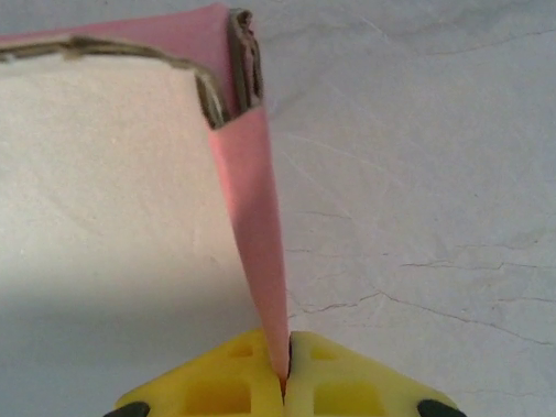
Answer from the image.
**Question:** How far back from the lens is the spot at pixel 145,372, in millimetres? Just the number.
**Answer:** 156

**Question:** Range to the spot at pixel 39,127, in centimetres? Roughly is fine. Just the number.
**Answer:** 13

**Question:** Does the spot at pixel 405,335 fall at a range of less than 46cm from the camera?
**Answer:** Yes.

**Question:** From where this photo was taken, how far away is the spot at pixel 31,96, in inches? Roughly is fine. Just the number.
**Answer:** 5

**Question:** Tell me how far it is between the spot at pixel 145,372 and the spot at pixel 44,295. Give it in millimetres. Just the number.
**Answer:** 44

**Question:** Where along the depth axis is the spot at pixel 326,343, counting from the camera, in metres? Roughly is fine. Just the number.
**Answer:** 0.08

